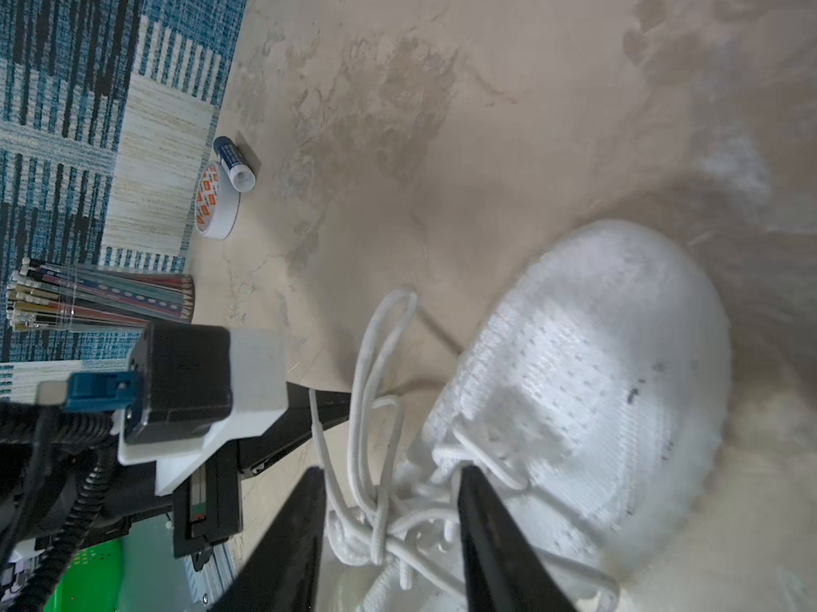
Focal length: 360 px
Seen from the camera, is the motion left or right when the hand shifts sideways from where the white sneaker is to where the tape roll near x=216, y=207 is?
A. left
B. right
A
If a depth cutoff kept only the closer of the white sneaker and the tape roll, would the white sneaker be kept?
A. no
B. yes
B
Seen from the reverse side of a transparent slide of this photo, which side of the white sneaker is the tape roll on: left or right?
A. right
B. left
A
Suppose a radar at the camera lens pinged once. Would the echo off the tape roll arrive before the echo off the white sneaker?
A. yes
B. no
B
